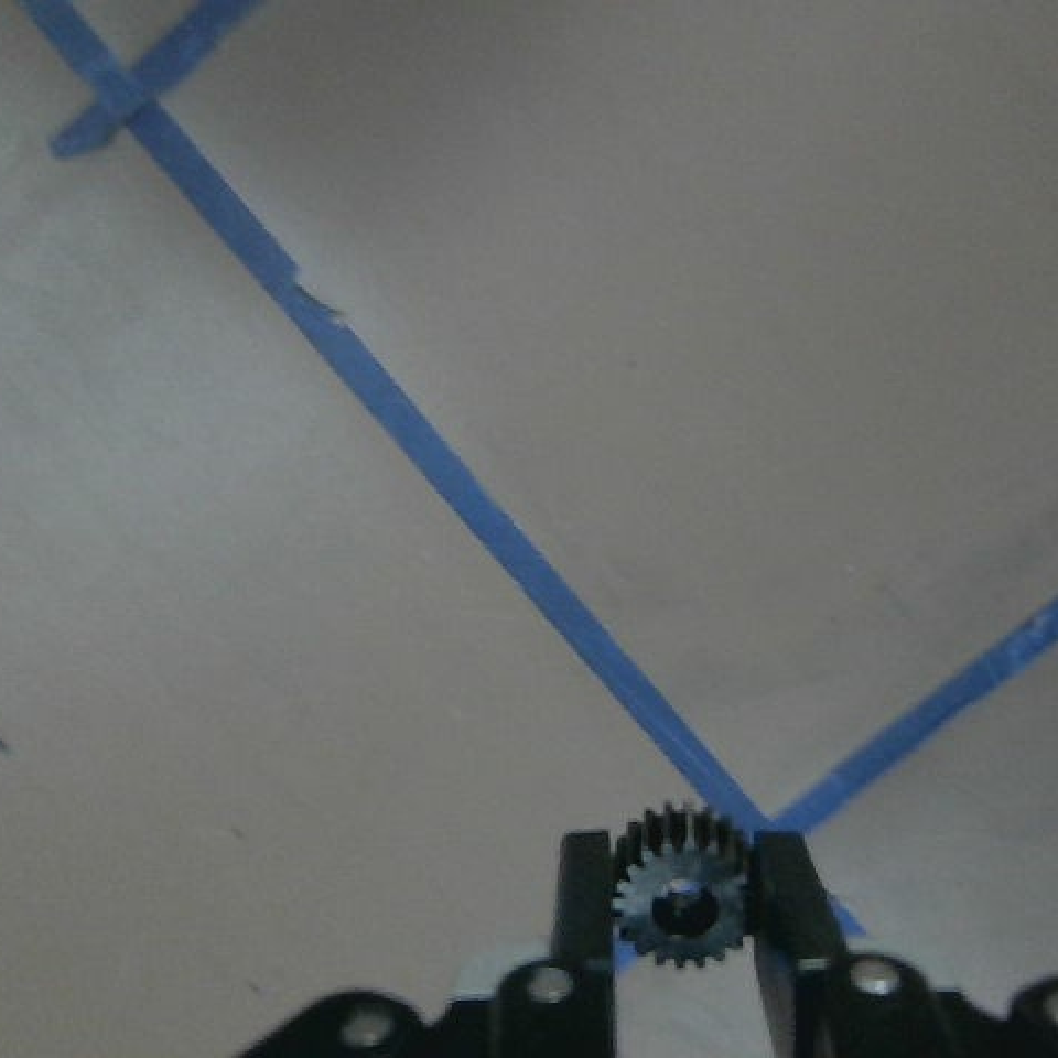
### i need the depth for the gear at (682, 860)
0.146 metres.

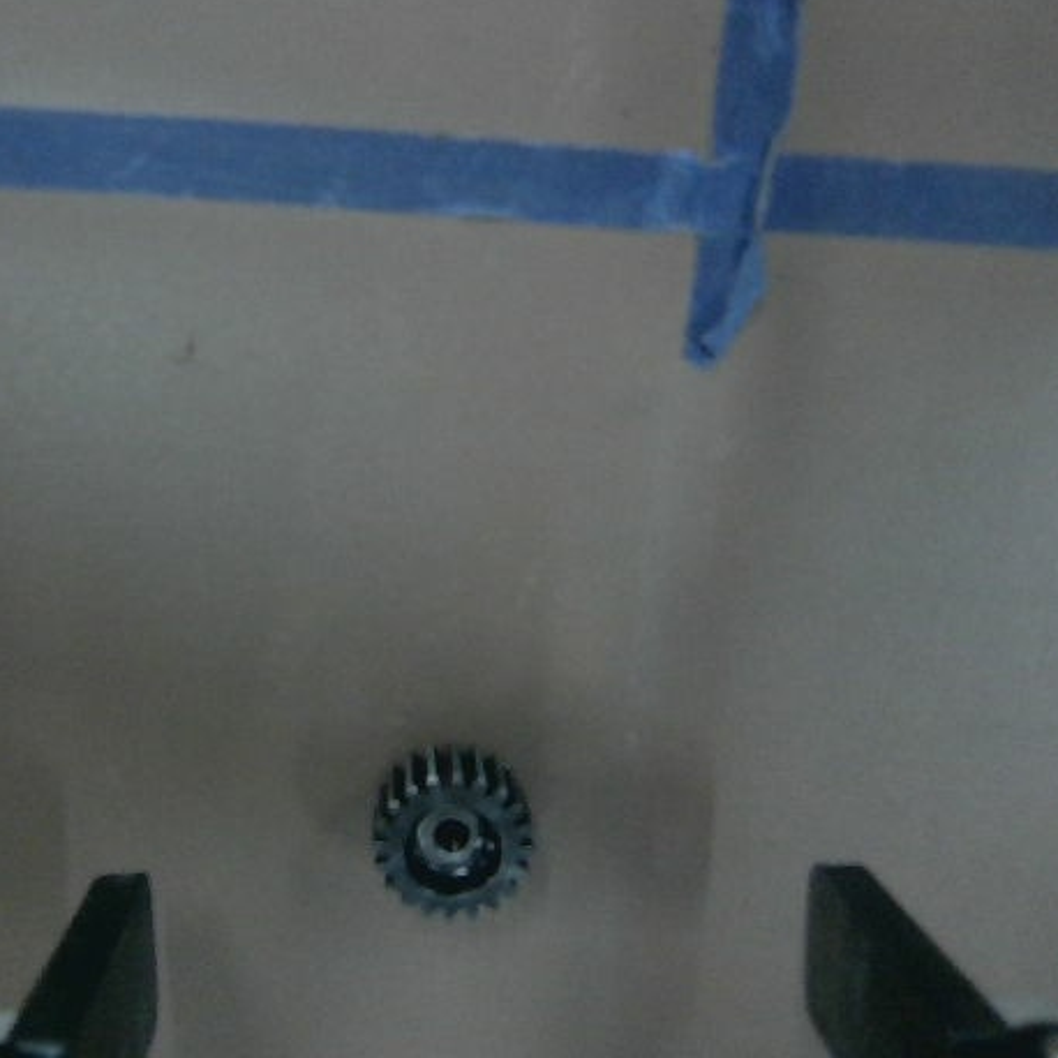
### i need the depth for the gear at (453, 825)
0.150 metres.

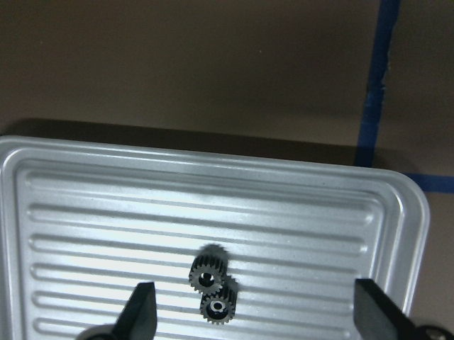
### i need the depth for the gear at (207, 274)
0.200 metres.

